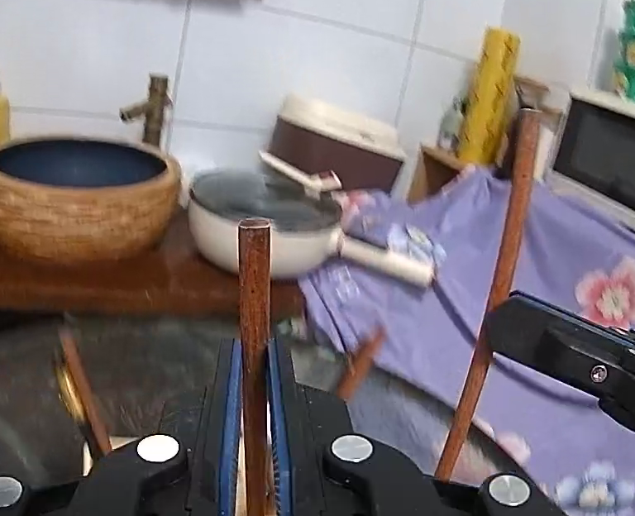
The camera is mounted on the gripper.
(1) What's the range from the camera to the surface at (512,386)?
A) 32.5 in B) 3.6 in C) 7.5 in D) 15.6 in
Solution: A)
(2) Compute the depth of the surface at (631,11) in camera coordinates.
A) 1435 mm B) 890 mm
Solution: B)
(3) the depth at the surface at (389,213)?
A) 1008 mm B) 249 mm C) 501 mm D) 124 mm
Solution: A)
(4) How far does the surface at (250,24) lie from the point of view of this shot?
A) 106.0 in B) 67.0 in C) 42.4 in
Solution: C)
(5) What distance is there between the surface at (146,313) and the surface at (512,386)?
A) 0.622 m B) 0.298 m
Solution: A)
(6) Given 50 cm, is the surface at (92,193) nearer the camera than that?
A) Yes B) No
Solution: B)
